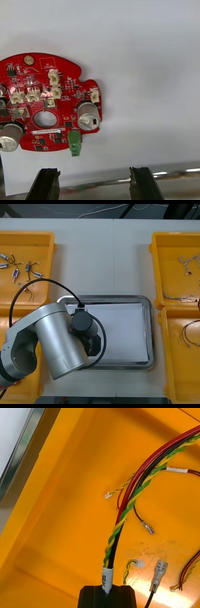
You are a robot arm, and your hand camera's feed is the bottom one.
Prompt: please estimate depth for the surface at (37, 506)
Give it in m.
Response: 0.241 metres or so.

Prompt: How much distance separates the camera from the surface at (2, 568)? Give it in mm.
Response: Its depth is about 270 millimetres.

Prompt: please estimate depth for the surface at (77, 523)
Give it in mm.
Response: Its depth is about 296 millimetres.

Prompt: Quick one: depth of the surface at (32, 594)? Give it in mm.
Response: Close to 323 millimetres.

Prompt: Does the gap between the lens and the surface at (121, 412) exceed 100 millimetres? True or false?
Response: true

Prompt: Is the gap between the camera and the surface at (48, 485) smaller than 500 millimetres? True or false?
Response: true

